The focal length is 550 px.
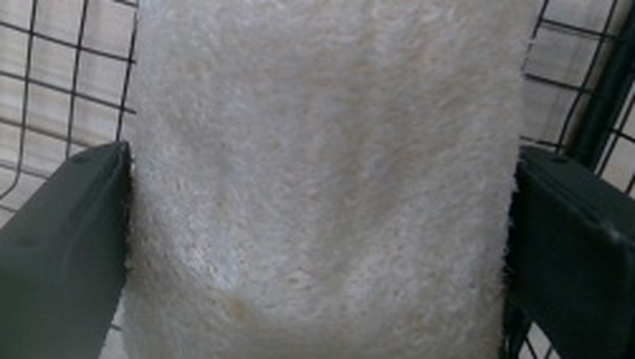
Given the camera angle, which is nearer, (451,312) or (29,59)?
(451,312)

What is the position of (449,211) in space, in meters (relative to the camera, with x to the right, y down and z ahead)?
(0.017, 0.004, 0.073)

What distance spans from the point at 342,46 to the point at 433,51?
11 mm

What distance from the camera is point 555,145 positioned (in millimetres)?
133

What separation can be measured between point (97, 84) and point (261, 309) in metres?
0.091

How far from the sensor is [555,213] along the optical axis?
3.28 inches

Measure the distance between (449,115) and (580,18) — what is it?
0.073m

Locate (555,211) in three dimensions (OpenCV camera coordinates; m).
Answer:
(0.034, 0.004, 0.083)

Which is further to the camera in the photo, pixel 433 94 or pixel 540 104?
pixel 540 104

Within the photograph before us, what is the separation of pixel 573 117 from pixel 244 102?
94 millimetres

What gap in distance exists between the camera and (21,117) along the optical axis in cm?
14.0

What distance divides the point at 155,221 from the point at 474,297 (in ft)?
0.150

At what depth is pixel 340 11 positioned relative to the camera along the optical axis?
6.1cm

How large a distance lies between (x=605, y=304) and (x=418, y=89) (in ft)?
0.122

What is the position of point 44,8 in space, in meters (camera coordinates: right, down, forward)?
(-0.069, -0.043, 0.130)

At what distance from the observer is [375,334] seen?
74mm

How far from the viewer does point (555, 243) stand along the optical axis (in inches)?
3.31

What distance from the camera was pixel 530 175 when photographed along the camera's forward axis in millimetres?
89

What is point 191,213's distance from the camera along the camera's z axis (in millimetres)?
73

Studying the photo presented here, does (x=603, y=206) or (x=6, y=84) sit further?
(x=6, y=84)

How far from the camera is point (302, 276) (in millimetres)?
70
